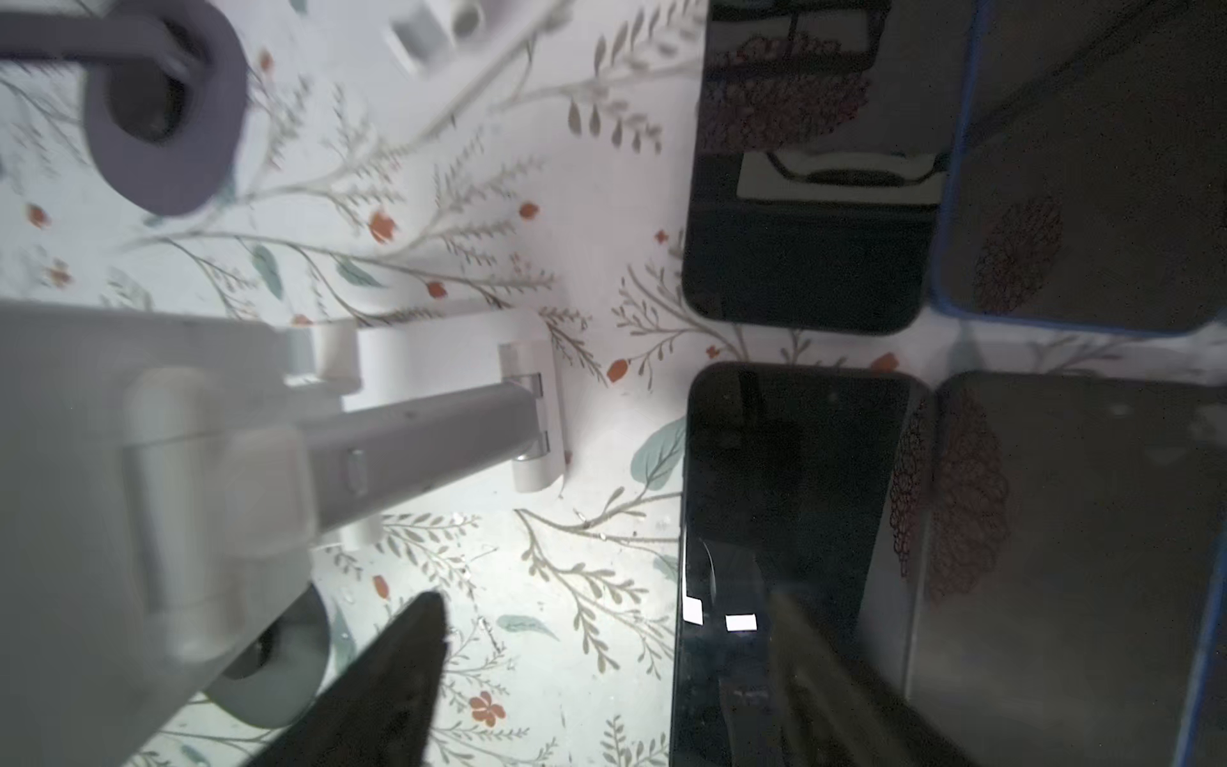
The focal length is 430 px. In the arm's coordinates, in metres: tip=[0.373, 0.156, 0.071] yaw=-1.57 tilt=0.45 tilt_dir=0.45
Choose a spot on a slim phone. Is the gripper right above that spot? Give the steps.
Slim phone: pixel (796, 465)
Going straight down, the gripper lands at: (639, 510)
Offset right in the image ≈ 0.051 m
Offset up in the image ≈ 0.020 m
Image right, in the arm's axes = (cos(yaw), sin(yaw)) = (cos(-1.57), sin(-1.57)) = (0.001, -1.000)
Image up, in the arm's axes = (-sin(yaw), cos(yaw)) = (1.000, 0.001)
Move = offset right · image right + offset up · image up = 0.051 · (0.001, -1.000) + 0.020 · (1.000, 0.001) = (0.020, -0.051) m
New position = tip + move = (0.373, 0.156) + (0.020, -0.051) = (0.393, 0.105) m
Length of the move = √(0.020² + (-0.051)²) = 0.055 m
Lined up (within 0.02 m)? 0.055 ≥ 0.02, so no
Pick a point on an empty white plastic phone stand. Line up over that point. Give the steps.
Empty white plastic phone stand: pixel (432, 411)
Going straight down, the gripper lands at: (639, 510)
Offset right in the image ≈ -0.043 m
Offset up in the image ≈ 0.042 m
Image right, in the arm's axes = (cos(yaw), sin(yaw)) = (cos(-1.57), sin(-1.57)) = (0.001, -1.000)
Image up, in the arm's axes = (-sin(yaw), cos(yaw)) = (1.000, 0.001)
Move = offset right · image right + offset up · image up = -0.043 · (0.001, -1.000) + 0.042 · (1.000, 0.001) = (0.042, 0.043) m
New position = tip + move = (0.373, 0.156) + (0.042, 0.043) = (0.415, 0.199) m
Length of the move = √(0.042² + 0.043²) = 0.060 m
Lined up before moving (within 0.02 m)? 0.060 ≥ 0.02, so no
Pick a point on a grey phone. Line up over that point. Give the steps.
Grey phone: pixel (1095, 531)
Going straight down, the gripper lands at: (639, 510)
Offset right in the image ≈ 0.131 m
Offset up in the image ≈ 0.006 m, after correcting for the viewing angle (in raw pixels, the point is below the landing spot)
Image right, in the arm's axes = (cos(yaw), sin(yaw)) = (cos(-1.57), sin(-1.57)) = (0.001, -1.000)
Image up, in the arm's axes = (-sin(yaw), cos(yaw)) = (1.000, 0.001)
Move = offset right · image right + offset up · image up = 0.131 · (0.001, -1.000) + 0.006 · (1.000, 0.001) = (0.006, -0.131) m
New position = tip + move = (0.373, 0.156) + (0.006, -0.131) = (0.379, 0.025) m
Length of the move = √(0.006² + (-0.131)²) = 0.131 m
Lined up before moving (within 0.02 m)? 0.131 ≥ 0.02, so no
